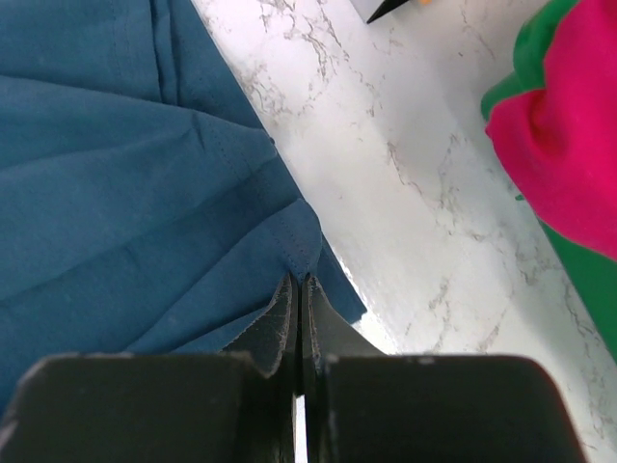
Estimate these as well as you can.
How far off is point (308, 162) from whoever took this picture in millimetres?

Roughly 175 millimeters.

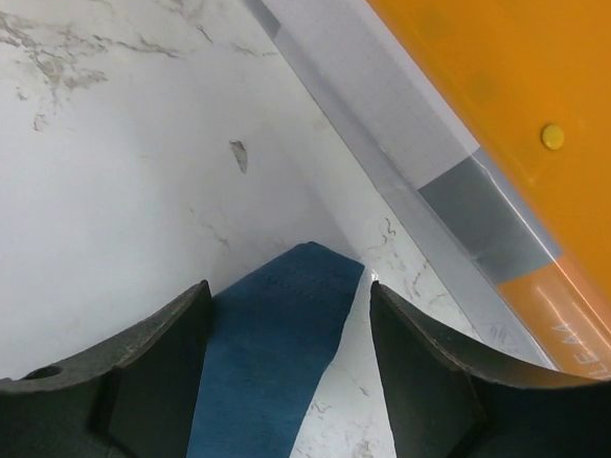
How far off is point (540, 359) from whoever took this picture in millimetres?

Roughly 145 millimeters.

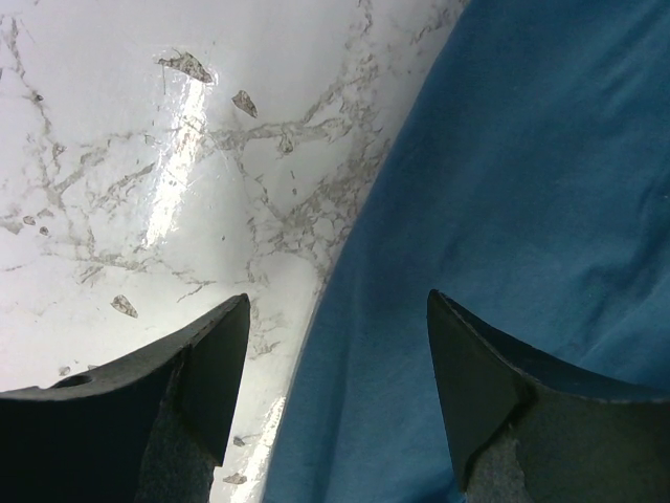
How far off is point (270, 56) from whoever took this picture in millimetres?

Roughly 129 millimeters.

